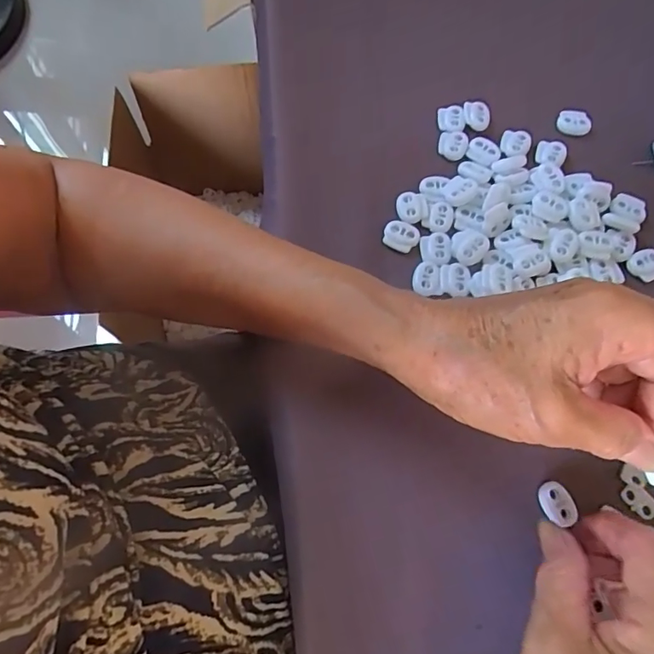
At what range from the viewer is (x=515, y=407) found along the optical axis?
0.186 m

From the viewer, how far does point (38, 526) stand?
17.1 centimetres

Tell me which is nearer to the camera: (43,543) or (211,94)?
(43,543)

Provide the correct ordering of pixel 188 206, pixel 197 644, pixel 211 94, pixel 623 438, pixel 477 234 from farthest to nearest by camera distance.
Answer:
pixel 211 94, pixel 477 234, pixel 188 206, pixel 197 644, pixel 623 438

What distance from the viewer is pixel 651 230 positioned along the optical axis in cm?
31.4

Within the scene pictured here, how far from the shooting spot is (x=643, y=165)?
1.107 feet

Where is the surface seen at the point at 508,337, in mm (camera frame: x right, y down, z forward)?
(69, 4, 188)

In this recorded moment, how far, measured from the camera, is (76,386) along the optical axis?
11.20 inches

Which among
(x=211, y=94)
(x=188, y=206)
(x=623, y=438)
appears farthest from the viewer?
(x=211, y=94)

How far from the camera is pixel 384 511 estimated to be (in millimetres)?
267

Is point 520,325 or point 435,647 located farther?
point 435,647

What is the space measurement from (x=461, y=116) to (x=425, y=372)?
0.228 metres

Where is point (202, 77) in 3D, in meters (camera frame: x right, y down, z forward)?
(-0.169, -0.338, 0.671)

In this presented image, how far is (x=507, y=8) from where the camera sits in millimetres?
592

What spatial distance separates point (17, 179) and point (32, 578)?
0.597 feet

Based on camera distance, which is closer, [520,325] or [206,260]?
[520,325]

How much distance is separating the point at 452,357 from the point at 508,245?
148mm

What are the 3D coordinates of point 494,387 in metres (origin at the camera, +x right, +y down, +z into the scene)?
(0.064, 0.023, 0.188)

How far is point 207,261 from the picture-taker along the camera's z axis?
241 mm

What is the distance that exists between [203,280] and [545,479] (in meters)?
0.205

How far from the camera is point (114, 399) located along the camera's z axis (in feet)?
0.936

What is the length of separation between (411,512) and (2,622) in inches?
7.31

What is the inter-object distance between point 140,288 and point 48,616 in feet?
0.491
